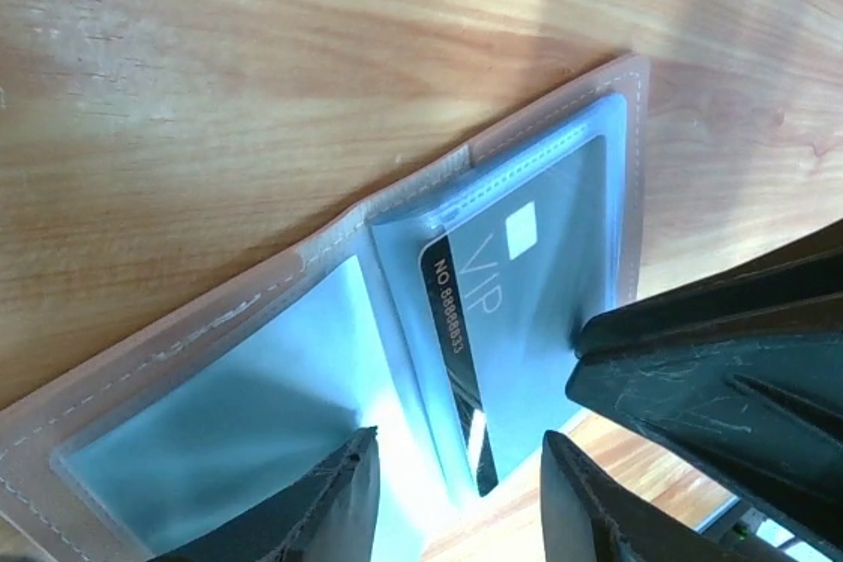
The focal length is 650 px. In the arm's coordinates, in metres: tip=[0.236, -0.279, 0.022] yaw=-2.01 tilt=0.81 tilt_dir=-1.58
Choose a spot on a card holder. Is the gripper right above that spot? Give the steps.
Card holder: pixel (152, 445)
Going straight down, the gripper lands at: (434, 426)
Error right in the image ≈ -0.059 m
Error up in the image ≈ 0.024 m (measured in the arm's xy plane; from this camera angle, the point appears below the landing spot)
Image right, in the arm's axes = (cos(yaw), sin(yaw)) = (cos(-2.01), sin(-2.01)) = (-0.425, -0.905)
Image up, in the arm's axes = (-sin(yaw), cos(yaw)) = (0.905, -0.425)
Move = error right × image right + error up × image up = -0.059 × (-0.425, -0.905) + 0.024 × (0.905, -0.425) = (0.047, 0.043) m
New position = tip + move = (0.236, -0.279) + (0.047, 0.043) = (0.283, -0.236) m
Length of the move = √(0.047² + 0.043²) = 0.064 m
Lined up (within 0.02 m)? 0.064 ≥ 0.02, so no
